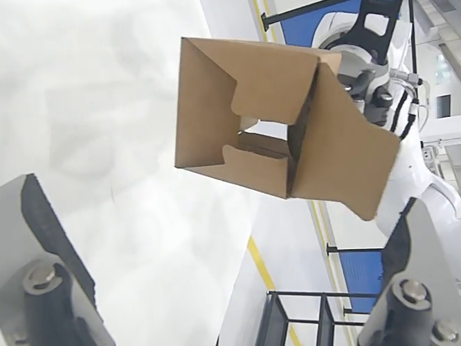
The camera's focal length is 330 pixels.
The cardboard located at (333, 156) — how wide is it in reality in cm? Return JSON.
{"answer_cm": 8.2}
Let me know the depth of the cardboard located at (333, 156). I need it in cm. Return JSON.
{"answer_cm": 15.6}
